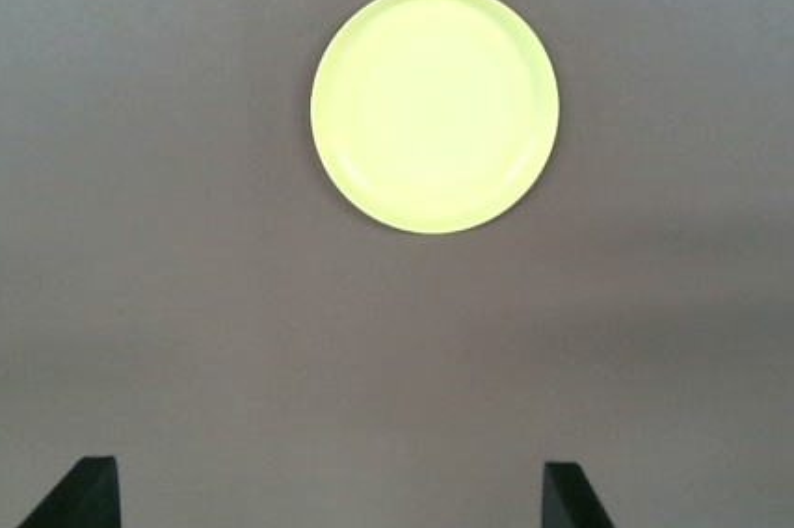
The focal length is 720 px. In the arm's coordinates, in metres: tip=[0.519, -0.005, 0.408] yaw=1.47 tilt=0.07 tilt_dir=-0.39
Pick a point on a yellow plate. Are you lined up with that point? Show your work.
Yellow plate: pixel (437, 93)
Going straight down, the gripper lands at: (376, 201)
Gap right in the image: about 0.047 m
Gap up in the image: about 0.081 m
Image right, in the arm's axes = (cos(yaw), sin(yaw)) = (cos(1.47), sin(1.47)) = (0.101, 0.995)
Image up, in the arm's axes = (-sin(yaw), cos(yaw)) = (-0.995, 0.101)
Move = gap right * image right + gap up * image up = 0.047 * (0.101, 0.995) + 0.081 * (-0.995, 0.101) = (-0.076, 0.055) m
Target = tip + move = (0.519, -0.005) + (-0.076, 0.055) = (0.443, 0.050) m
Distance to move = sqrt((-0.076)^2 + 0.055^2) = 0.094 m
Lined up (within 0.02 m)? 0.094 >= 0.02, so no
